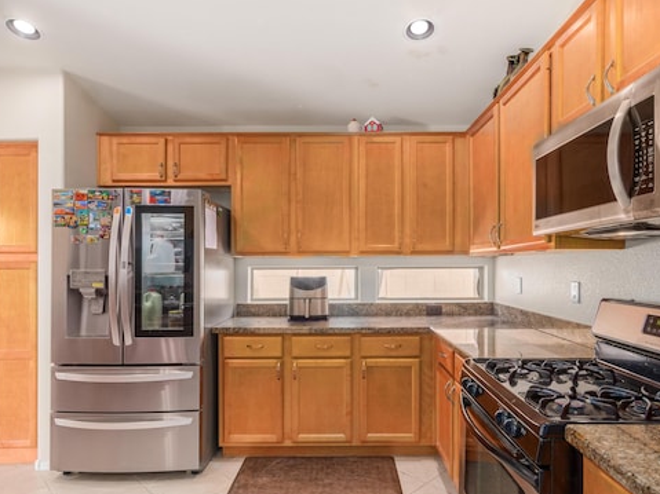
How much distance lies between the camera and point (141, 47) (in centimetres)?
238

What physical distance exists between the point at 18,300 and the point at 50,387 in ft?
2.07

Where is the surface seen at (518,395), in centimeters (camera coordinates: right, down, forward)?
(61, 49, 137)

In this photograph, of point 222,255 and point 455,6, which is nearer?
point 455,6

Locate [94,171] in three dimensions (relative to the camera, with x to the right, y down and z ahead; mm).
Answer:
(-1780, -569, 2987)

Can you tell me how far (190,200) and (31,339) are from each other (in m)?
1.46

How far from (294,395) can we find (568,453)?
1.90 metres

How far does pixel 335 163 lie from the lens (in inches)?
123

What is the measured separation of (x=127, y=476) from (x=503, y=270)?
3015 millimetres

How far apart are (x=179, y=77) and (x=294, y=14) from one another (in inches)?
38.3

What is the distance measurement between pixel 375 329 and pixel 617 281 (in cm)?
135

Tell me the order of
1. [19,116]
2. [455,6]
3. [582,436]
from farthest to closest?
[19,116]
[455,6]
[582,436]

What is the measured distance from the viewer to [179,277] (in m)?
2.50

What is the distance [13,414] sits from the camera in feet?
8.41

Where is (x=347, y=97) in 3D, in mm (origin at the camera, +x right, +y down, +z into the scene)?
(118, -1073, 2988)

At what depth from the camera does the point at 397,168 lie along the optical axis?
124 inches

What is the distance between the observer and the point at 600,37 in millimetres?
1569

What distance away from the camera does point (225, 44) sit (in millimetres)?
2372

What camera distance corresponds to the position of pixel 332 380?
277 cm

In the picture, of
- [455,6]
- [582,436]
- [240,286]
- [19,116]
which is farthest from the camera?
[240,286]

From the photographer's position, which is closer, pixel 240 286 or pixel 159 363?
pixel 159 363

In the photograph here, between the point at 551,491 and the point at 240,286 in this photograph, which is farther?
the point at 240,286

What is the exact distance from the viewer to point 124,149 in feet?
9.92
